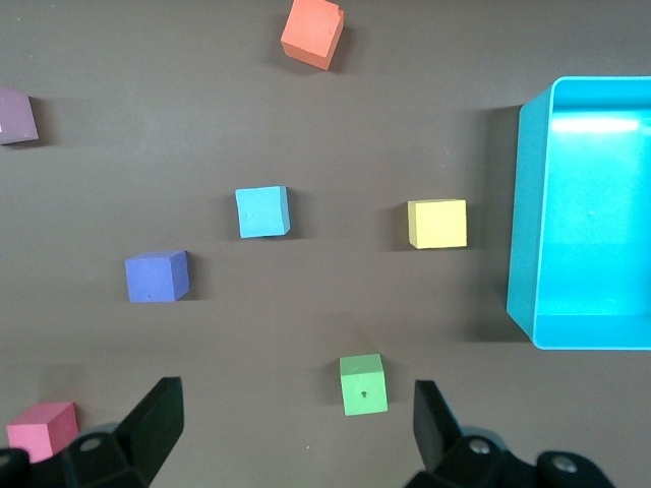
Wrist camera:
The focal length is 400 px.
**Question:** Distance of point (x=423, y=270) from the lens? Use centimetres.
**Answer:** roughly 57.4 centimetres

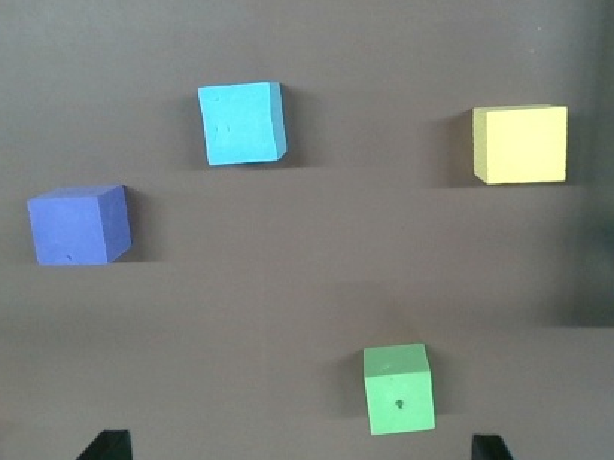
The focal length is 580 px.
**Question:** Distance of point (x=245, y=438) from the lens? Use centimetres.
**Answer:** roughly 60.9 centimetres

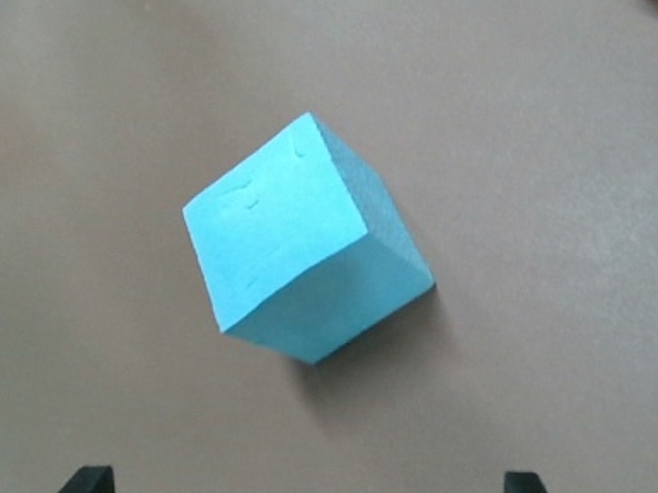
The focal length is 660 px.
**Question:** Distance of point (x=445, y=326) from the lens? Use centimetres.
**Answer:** roughly 25.4 centimetres

